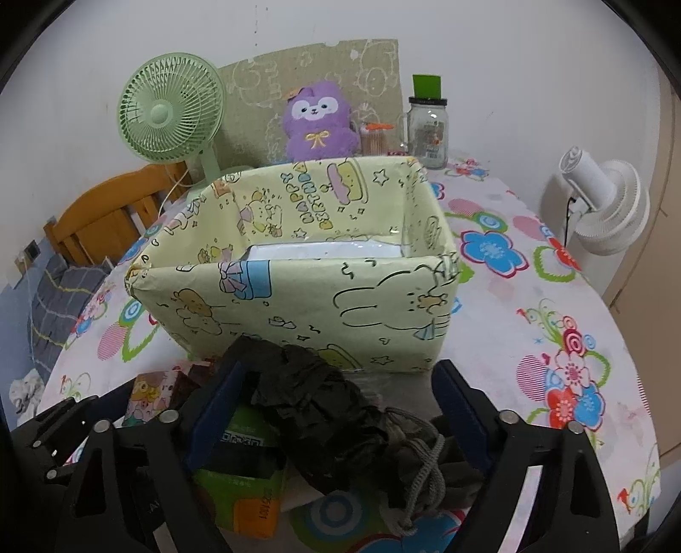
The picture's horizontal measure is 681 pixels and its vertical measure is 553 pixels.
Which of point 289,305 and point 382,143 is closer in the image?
point 289,305

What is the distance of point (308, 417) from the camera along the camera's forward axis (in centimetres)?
10.5

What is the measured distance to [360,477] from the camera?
12.4 centimetres

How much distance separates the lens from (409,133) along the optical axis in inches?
16.19

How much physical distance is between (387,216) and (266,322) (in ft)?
0.524

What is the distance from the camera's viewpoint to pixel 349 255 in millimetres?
250

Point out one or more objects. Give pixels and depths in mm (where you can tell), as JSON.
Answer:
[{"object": "box", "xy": [297, 297], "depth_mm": 118}, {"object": "white fan", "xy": [604, 204]}, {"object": "green pack", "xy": [238, 472], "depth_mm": 95}]

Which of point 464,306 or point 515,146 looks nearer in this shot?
point 464,306

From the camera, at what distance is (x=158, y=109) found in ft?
0.885

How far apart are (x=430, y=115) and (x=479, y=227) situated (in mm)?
245

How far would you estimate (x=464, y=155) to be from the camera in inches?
19.79

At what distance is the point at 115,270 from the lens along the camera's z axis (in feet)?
1.119

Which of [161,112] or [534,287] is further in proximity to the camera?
[161,112]

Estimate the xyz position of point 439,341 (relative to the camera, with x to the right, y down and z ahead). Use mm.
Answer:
(56, 28, 136)

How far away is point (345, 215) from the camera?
0.797ft

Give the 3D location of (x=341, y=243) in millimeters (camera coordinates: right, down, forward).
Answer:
(3, -49, 261)

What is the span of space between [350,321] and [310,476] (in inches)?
3.03

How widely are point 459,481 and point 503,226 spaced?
0.304 metres
